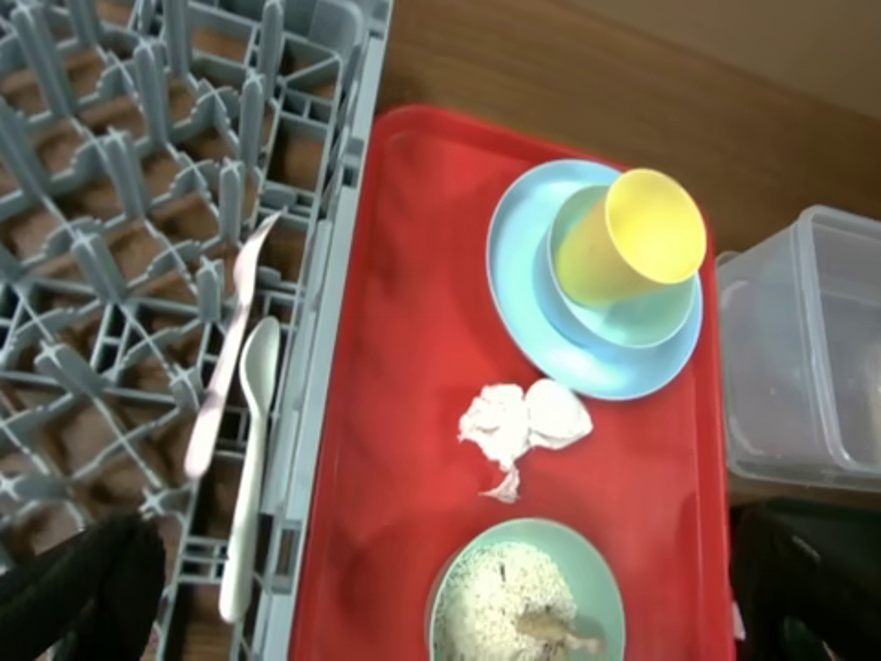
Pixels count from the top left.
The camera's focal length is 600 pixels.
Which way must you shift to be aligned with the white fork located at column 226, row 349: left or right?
Left.
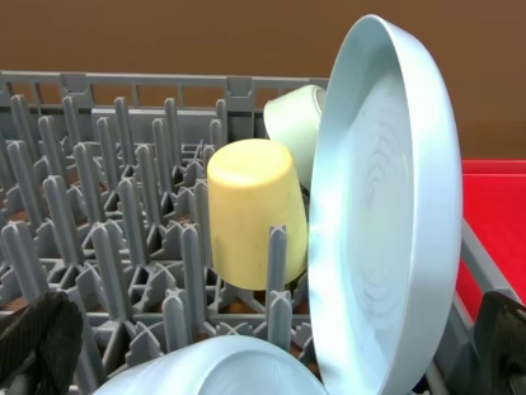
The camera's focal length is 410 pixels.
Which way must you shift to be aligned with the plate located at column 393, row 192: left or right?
Right.
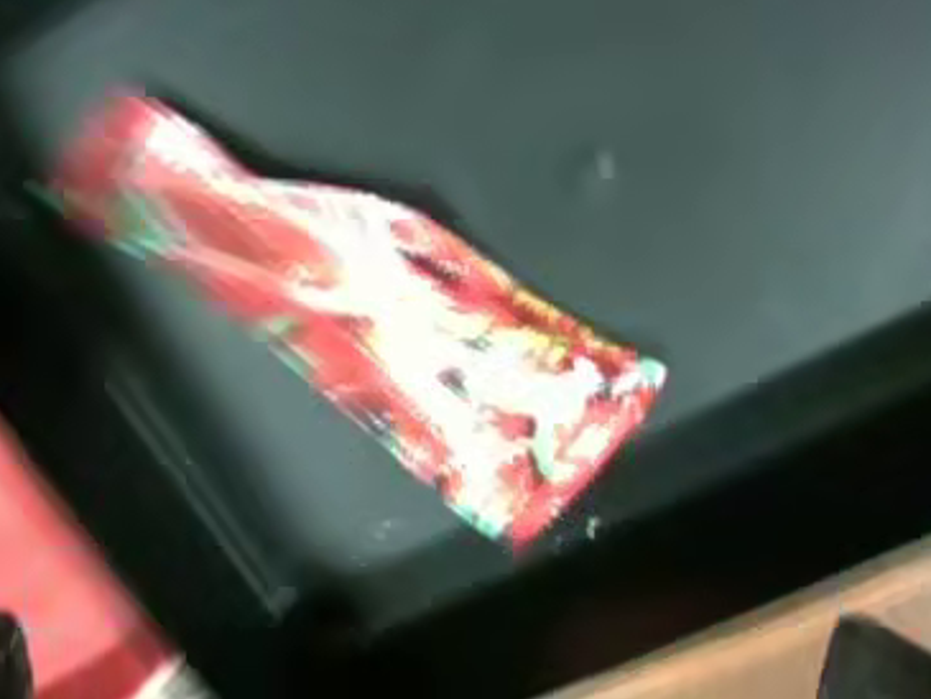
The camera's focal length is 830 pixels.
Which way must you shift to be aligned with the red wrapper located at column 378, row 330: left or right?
Left.
